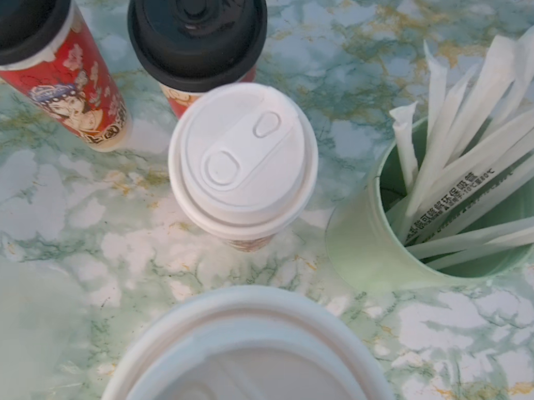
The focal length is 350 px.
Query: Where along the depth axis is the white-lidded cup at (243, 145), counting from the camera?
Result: 198 mm from the camera.
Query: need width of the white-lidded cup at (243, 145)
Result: Close to 85 mm.
